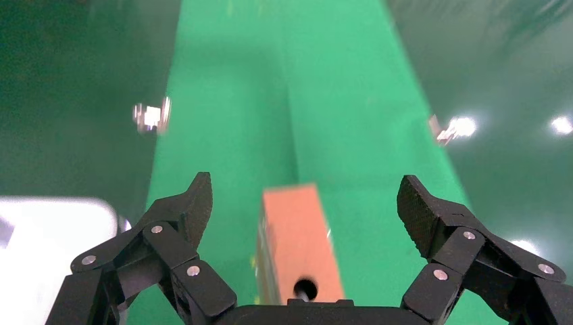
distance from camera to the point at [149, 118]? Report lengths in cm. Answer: It's roughly 57.7 cm from the lens.
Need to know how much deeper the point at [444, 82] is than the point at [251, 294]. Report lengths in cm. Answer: Approximately 23.9 cm.
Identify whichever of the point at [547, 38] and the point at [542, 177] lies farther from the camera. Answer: The point at [547, 38], it's more distant.
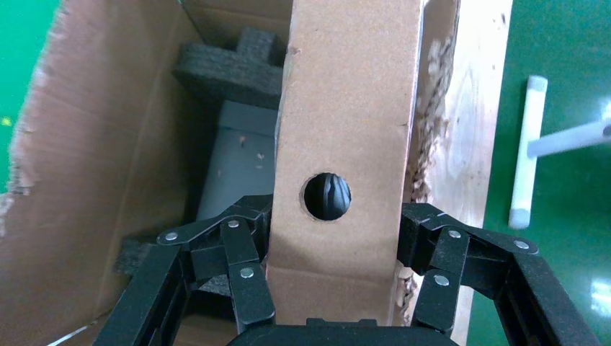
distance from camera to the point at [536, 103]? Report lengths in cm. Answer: It's roughly 116.3 cm from the lens.
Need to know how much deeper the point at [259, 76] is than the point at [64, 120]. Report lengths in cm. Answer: Approximately 12.6 cm.
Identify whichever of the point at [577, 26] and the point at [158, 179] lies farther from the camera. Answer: The point at [577, 26], it's more distant.
